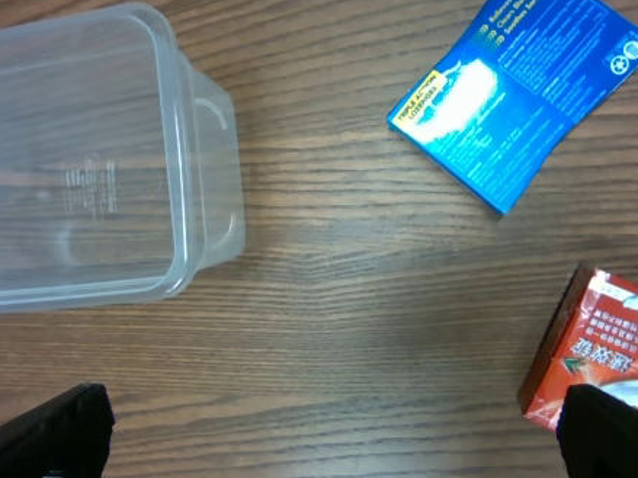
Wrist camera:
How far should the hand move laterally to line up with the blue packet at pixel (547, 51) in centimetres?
10.9 cm right
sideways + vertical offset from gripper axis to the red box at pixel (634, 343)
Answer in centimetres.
14.9 cm right, 7.1 cm down
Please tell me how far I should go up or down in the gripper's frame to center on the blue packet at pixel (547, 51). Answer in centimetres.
5.9 cm up
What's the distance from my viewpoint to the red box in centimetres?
~22.8 cm
